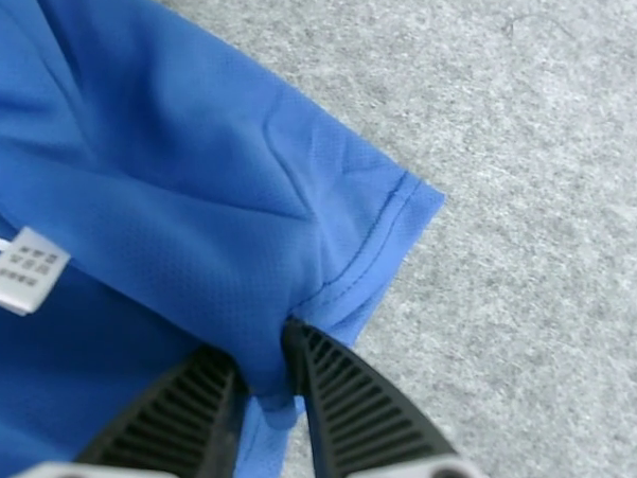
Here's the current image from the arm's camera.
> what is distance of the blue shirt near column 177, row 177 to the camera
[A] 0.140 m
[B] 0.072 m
[A] 0.140 m
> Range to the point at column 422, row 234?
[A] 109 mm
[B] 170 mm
[B] 170 mm
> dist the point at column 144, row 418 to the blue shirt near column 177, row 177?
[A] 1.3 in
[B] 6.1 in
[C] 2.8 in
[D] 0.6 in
[C] 2.8 in
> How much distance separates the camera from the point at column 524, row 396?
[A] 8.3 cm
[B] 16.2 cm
[B] 16.2 cm
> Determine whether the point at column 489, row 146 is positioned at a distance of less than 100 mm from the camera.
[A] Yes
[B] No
[B] No
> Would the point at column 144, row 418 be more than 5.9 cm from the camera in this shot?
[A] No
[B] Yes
[B] Yes
